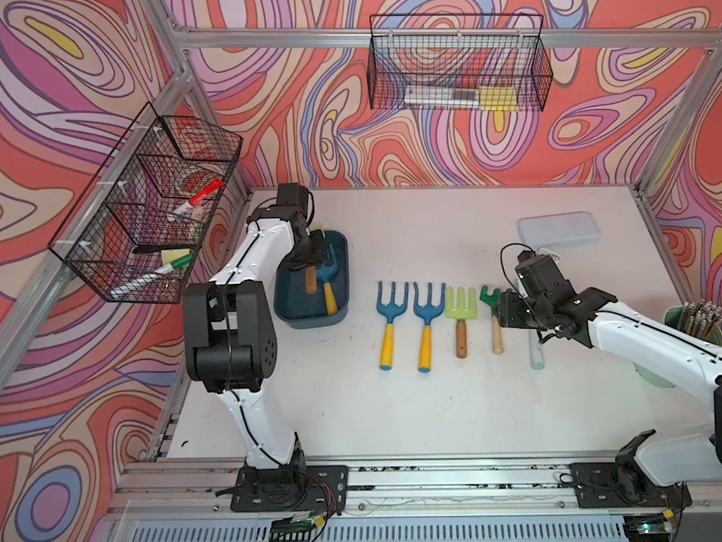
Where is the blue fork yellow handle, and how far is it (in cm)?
(427, 311), 98.2 cm
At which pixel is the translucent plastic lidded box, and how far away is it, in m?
(554, 229), 1.106 m
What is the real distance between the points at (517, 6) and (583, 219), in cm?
55.7
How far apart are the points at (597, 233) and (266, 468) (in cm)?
90.6
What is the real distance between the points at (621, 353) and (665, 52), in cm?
74.9
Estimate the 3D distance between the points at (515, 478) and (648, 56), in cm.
95.0
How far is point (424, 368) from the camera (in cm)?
87.6
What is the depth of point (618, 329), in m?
0.561
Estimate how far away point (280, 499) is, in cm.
68.8
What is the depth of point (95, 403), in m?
0.714
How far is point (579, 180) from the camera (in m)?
1.266
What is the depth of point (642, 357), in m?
0.539
